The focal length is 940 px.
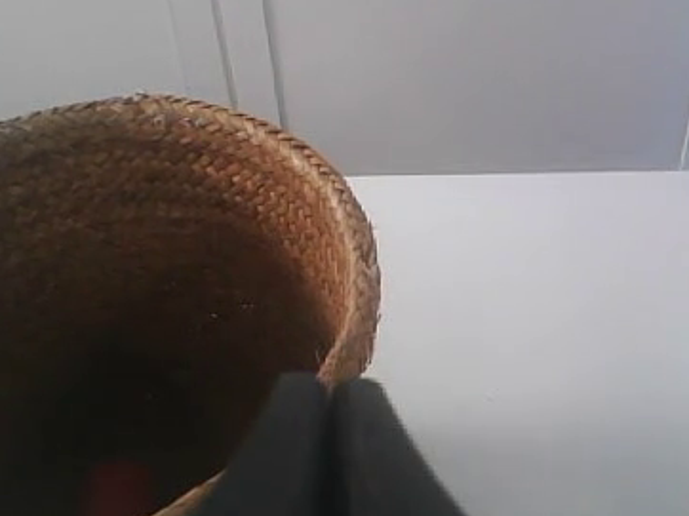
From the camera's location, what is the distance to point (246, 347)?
1.775 ft

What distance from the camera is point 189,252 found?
1.668ft

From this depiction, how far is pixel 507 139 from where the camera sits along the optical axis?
1.242m

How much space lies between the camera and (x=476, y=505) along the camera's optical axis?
56.1cm

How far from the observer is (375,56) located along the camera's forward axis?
3.813ft

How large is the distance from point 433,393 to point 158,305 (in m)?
0.194

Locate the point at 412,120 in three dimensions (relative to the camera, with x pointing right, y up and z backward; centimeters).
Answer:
(8.9, 18.1, -122.9)

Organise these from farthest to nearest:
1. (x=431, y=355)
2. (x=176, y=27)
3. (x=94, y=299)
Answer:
(x=176, y=27) > (x=431, y=355) > (x=94, y=299)

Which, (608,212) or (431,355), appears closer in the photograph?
(431,355)

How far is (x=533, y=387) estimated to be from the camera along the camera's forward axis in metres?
0.618

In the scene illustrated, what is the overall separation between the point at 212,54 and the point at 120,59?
0.394 feet

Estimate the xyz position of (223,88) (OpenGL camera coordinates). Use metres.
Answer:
(-0.158, 0.221, -1.209)

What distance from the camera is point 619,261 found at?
2.275ft

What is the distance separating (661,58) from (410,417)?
28.66 inches

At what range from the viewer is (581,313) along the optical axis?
66.2 cm

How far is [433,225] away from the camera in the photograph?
74.2 cm

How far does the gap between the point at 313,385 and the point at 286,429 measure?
11mm

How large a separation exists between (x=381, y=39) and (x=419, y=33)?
1.86 inches

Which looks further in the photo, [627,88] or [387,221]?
[627,88]

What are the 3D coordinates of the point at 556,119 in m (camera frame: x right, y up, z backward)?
(0.276, 0.181, -1.216)

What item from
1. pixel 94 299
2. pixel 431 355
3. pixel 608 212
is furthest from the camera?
pixel 608 212

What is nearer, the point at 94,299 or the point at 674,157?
the point at 94,299

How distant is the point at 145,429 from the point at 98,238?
131mm
